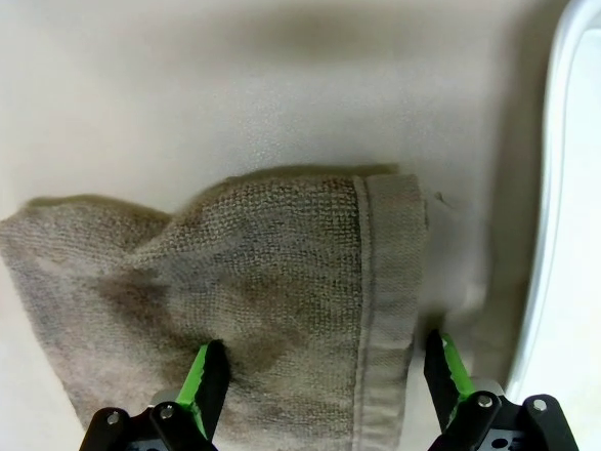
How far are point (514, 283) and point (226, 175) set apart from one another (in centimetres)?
11.8

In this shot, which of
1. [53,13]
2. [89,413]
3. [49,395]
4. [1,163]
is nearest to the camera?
[53,13]

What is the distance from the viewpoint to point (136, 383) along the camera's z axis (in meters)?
0.139

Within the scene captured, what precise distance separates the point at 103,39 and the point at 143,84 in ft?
0.081

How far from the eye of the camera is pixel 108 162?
0.124 m

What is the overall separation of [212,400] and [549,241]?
11.8 centimetres

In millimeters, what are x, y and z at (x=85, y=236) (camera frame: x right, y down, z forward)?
(-78, 4, 121)

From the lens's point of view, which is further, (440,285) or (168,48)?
(440,285)

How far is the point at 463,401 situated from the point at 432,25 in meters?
0.114

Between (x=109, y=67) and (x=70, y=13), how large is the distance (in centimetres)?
3.0

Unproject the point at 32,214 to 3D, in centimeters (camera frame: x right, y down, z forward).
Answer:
(-10.6, -0.5, 12.1)

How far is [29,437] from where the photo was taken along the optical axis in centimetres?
20.2

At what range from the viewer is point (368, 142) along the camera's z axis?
4.66 inches

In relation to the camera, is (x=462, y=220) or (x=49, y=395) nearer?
(x=462, y=220)

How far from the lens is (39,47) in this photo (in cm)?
10.8

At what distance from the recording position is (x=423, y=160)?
0.119 m

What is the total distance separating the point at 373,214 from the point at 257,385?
0.279 feet

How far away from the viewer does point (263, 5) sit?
0.104 metres

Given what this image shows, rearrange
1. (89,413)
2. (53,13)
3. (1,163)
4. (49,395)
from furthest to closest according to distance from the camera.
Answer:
1. (49,395)
2. (89,413)
3. (1,163)
4. (53,13)

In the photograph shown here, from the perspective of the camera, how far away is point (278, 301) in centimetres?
12.5

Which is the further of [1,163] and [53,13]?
[1,163]

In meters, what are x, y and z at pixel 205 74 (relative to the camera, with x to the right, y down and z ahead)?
(-0.031, -0.049, 0.113)

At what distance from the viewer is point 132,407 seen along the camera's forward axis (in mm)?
145
